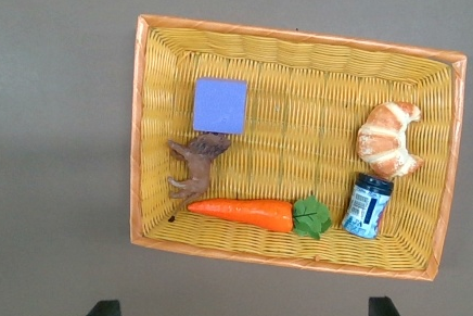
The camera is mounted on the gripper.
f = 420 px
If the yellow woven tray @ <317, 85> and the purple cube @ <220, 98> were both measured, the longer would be the yellow woven tray.
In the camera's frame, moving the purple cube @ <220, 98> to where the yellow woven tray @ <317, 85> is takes 0.120 metres right, 0.024 metres up and 0.057 metres forward.
